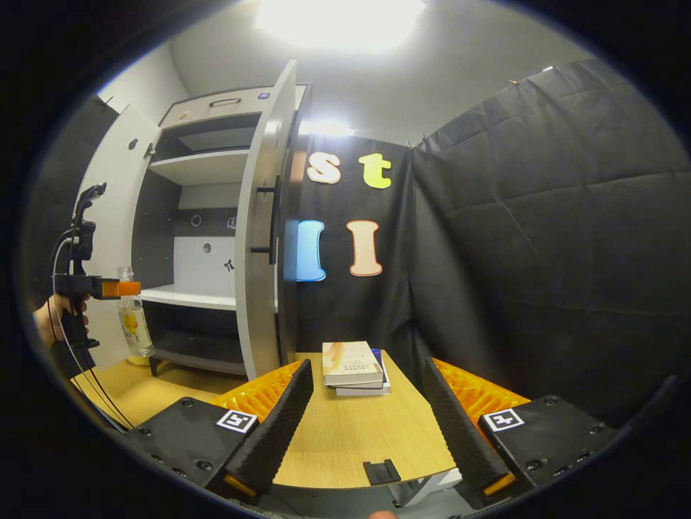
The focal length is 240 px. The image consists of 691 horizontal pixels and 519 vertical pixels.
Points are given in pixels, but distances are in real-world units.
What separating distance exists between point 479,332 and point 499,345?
105 mm

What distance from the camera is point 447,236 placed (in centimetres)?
92.4

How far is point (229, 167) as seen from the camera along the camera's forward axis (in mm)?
598

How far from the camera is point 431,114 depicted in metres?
1.689

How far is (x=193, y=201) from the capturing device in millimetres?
726

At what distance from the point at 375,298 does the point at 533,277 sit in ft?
2.393

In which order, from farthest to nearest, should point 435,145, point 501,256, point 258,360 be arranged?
point 435,145 > point 501,256 > point 258,360

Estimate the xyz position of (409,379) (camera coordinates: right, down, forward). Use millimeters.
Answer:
(311, 692, 983)

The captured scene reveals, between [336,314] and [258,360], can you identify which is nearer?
[258,360]

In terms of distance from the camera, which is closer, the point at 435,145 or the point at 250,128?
the point at 250,128

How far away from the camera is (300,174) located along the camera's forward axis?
0.705 metres

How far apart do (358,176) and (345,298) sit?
71.3cm

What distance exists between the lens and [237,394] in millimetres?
90

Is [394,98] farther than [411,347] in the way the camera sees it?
Yes

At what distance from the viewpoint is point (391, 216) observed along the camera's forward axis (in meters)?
1.177

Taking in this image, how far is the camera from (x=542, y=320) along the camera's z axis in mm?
471

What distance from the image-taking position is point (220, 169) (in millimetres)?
598

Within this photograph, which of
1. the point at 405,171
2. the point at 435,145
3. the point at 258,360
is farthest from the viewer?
the point at 405,171

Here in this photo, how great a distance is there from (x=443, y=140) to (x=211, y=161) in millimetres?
1033

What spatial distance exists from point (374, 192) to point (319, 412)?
1.125 metres

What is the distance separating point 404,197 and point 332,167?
17.35 inches

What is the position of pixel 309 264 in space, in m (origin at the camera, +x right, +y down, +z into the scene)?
(-0.152, 0.022, 0.943)

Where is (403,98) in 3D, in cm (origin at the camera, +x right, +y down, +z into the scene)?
(48.4, -169.6, 156.8)
